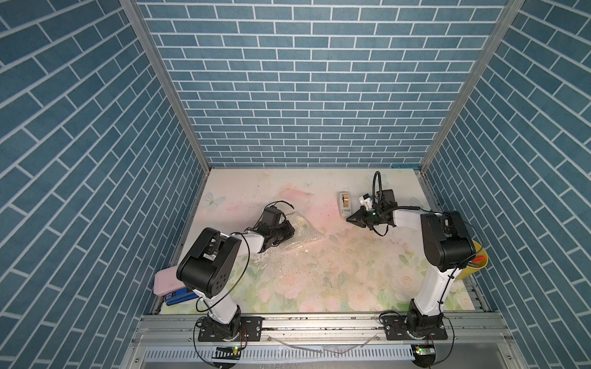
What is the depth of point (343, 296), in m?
0.825
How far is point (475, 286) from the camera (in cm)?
89.6
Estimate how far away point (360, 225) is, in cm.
92.4
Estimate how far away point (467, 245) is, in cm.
53.2
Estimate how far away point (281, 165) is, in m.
1.269
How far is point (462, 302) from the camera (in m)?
0.814
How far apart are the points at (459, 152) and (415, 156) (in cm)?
25.1
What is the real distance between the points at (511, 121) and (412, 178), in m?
0.516
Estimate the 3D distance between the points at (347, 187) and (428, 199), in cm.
41.0
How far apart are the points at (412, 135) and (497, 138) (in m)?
0.371
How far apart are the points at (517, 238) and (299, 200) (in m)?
0.802
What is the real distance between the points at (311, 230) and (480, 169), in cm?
69.5
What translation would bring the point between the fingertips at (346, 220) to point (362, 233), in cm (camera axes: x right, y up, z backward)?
7.1, -5.9, -0.6
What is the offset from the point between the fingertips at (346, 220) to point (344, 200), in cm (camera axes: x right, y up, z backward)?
0.2, 8.3, -5.3
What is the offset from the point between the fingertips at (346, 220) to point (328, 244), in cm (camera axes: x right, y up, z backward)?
-8.0, -9.8, 2.9
